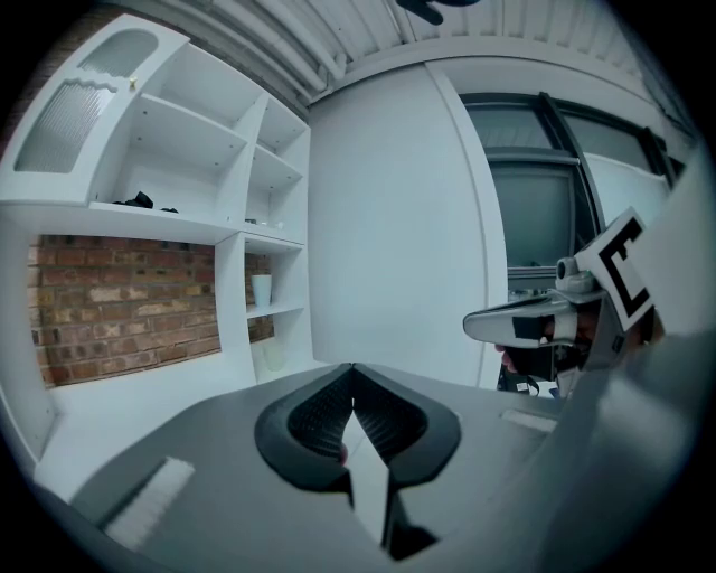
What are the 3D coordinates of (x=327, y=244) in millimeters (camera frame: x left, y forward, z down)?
(182, 1024, -251)

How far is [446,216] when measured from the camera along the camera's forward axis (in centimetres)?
73.0

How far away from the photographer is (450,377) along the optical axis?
0.736 metres

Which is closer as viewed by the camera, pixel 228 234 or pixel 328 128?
pixel 228 234

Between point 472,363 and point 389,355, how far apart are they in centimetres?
42.9

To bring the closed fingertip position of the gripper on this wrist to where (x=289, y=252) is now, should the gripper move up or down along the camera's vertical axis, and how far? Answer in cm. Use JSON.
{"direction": "up", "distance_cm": 19.6}

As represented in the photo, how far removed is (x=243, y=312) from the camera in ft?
1.438

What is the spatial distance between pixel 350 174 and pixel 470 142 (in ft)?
2.323

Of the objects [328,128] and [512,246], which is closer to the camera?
[512,246]

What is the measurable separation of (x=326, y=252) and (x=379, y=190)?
48.2 cm

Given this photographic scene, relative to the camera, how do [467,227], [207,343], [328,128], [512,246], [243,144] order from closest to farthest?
[243,144], [207,343], [467,227], [512,246], [328,128]

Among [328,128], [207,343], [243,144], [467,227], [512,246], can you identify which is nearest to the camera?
[243,144]

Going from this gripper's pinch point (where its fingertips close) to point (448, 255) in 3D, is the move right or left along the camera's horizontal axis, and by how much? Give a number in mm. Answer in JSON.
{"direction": "right", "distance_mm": 426}

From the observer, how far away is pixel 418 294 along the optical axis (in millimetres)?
803

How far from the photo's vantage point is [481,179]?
0.629 m

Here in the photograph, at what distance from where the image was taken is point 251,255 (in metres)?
0.764

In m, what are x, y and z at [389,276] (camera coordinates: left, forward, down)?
(-0.173, 0.865, -0.041)

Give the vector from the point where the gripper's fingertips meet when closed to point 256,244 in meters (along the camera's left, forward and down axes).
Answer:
(0.361, 0.431, -0.197)

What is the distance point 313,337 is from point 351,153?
1.242 metres

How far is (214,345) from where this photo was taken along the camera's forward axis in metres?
0.577

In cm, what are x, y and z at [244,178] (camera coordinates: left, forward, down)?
(35.4, 42.5, -33.7)

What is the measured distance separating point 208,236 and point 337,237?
67.8 cm

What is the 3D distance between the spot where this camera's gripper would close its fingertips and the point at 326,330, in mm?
990

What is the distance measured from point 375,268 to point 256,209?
0.668 metres

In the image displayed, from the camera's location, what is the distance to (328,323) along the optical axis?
104.0 cm

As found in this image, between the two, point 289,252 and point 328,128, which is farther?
point 328,128

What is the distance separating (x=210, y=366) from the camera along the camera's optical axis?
462 millimetres
